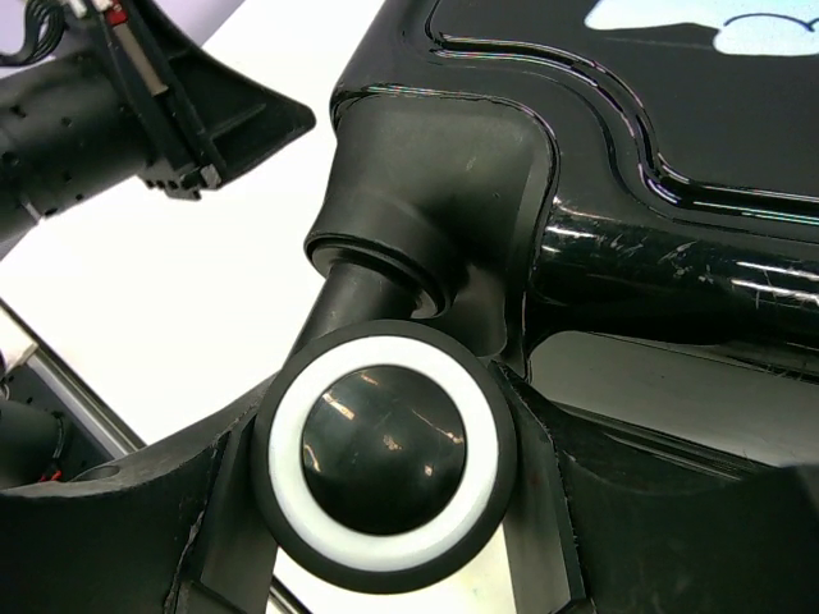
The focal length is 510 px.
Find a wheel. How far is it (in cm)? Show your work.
Location: (383, 467)
Endpoints: (252, 457), (516, 457)
Span in the image = 516 - 252 = 264 px
Physical span ≈ 5.2 cm
Distance from the camera = focal length · physical span / span in the image = 510 · 5.2 / 264 = 10.0 cm
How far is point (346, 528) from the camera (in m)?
0.097
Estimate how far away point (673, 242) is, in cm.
11.4
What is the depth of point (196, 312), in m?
0.434
